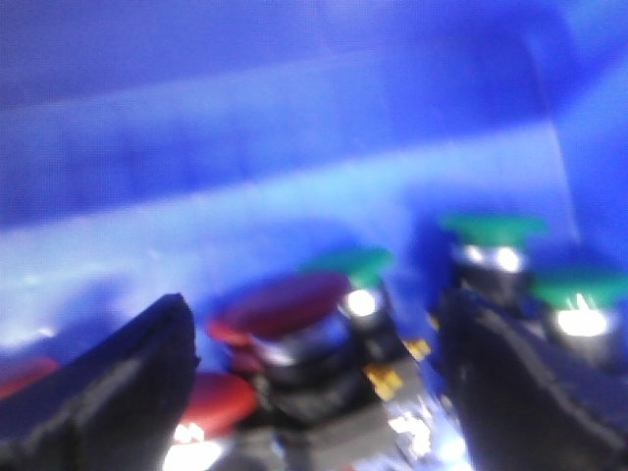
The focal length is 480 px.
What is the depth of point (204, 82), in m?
0.191
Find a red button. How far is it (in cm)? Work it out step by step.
Position in the image: (280, 309)
Edge pixels: (239, 329), (347, 277)
Span in pixels = √((347 - 239)² + (329 - 277)²) = 120 px
Physical span ≈ 4.1 cm
Depth = focal length · physical span / span in pixels = 480 · 4.1 / 120 = 16.4 cm
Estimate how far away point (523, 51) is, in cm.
21.1
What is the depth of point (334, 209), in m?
0.201
